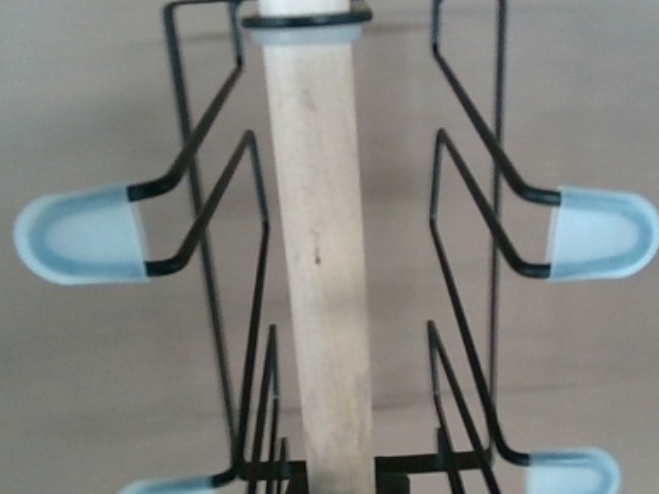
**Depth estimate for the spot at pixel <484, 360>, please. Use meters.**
0.413 meters

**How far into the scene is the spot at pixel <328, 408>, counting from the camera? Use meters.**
0.123 meters

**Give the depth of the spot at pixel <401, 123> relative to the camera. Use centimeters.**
36.6 centimeters

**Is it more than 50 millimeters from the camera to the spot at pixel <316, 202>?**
Yes

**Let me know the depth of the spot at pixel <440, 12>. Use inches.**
13.6 inches

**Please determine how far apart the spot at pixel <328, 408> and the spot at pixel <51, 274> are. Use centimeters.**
6.0 centimeters

